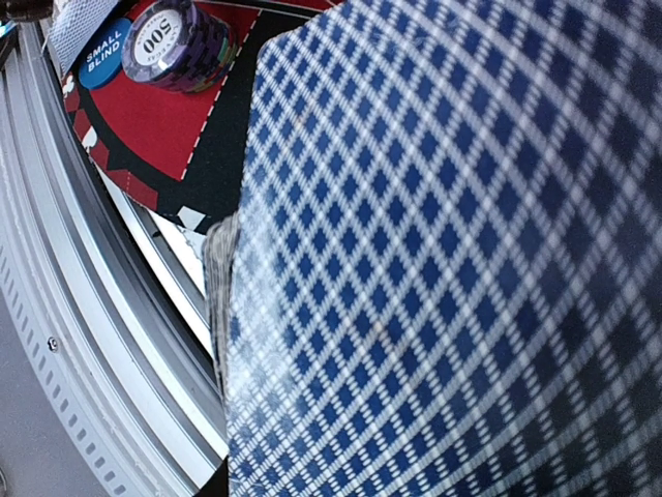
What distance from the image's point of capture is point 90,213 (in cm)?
16.8

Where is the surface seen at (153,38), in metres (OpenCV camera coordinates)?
(-0.072, -0.084, 0.113)

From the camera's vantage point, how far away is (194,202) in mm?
141

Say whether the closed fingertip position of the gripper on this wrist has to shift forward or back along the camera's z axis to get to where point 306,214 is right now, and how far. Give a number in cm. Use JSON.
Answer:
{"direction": "back", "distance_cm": 5.1}

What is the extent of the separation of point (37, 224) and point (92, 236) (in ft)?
0.221

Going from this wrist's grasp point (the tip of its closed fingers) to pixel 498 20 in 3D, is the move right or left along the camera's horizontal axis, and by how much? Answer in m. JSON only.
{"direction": "right", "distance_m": 0.017}

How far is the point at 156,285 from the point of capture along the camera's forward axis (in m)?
0.174

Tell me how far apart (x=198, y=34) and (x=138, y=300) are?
0.421ft

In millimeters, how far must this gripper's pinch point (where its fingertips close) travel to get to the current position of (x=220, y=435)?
80

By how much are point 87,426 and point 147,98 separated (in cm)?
19.6

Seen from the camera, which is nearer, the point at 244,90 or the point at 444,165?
the point at 444,165

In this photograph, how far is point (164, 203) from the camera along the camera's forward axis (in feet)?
0.474

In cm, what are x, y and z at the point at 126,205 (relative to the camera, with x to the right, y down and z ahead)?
(-11.8, -2.4, 17.7)

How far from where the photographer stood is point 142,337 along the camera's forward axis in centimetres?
15.2

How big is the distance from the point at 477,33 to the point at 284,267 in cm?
3.6

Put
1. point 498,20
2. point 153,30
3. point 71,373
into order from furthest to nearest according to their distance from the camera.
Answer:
point 71,373 → point 153,30 → point 498,20

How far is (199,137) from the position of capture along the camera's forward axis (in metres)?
0.141

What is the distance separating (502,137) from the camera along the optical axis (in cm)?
3.1

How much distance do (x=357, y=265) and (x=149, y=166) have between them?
146 millimetres

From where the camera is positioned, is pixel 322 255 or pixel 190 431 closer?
pixel 322 255

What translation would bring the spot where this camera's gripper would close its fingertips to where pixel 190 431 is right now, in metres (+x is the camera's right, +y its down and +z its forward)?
(-0.070, 0.036, 0.052)

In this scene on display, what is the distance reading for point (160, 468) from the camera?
0.491 feet

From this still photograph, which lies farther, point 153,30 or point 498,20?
point 153,30

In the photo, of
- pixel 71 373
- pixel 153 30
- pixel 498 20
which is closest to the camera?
pixel 498 20

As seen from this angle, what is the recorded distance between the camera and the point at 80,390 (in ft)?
0.538

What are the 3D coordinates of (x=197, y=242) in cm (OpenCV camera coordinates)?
(-5.8, -0.2, 14.3)

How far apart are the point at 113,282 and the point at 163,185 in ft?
0.197
